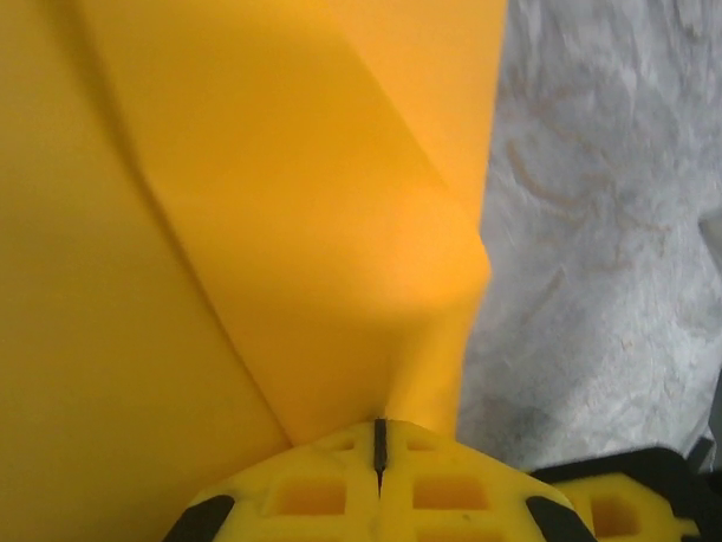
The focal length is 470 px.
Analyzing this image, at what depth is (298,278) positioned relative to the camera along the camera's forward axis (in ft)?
0.240

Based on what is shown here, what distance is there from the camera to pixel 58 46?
0.160 feet

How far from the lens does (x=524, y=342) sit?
13.2 centimetres

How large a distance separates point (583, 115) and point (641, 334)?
0.413 ft

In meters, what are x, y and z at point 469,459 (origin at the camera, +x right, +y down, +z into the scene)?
(0.017, 0.030, 0.072)

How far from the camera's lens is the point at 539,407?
14.9cm

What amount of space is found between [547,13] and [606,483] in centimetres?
11.1

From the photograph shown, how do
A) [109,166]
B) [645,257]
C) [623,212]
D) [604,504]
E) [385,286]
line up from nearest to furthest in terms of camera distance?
[109,166] < [385,286] < [604,504] < [623,212] < [645,257]

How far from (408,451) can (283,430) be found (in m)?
0.022

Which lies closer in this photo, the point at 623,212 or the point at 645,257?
the point at 623,212

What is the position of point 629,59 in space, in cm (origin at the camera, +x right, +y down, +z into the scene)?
(8.2, -6.5, 13.9)

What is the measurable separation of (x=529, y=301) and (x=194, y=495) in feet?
0.319

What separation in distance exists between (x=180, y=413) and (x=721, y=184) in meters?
0.299

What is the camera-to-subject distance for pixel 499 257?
114mm

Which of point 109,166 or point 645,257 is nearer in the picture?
point 109,166

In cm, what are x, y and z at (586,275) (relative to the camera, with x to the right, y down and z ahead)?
(7.5, 0.1, 15.2)

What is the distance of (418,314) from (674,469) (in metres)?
0.073

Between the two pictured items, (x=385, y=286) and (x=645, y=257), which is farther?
(x=645, y=257)

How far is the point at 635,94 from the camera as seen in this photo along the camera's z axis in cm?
14.7

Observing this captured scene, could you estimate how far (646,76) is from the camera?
15.1cm

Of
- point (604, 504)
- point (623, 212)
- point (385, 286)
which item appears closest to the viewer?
point (385, 286)

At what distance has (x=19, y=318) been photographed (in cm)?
5.1

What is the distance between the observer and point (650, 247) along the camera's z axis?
0.623 ft
